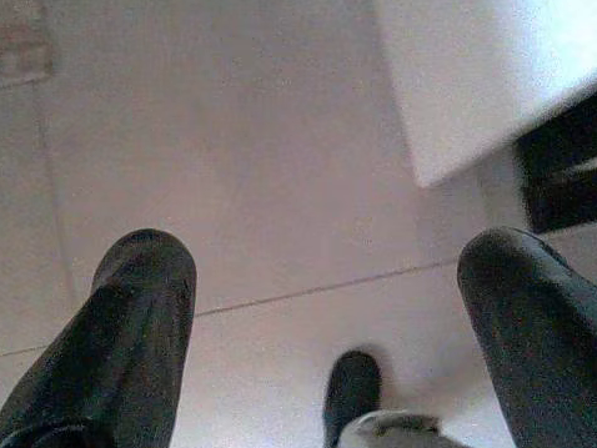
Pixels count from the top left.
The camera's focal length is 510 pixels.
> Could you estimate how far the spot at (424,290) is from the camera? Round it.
About 65cm.
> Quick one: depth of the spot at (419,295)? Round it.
About 65cm.
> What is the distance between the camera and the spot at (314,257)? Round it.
About 65cm.
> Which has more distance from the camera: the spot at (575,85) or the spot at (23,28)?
The spot at (23,28).
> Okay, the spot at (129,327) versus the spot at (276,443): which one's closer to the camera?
The spot at (129,327).
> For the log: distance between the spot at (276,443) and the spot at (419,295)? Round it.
About 26cm.
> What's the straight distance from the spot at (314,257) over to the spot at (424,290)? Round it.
About 15cm.
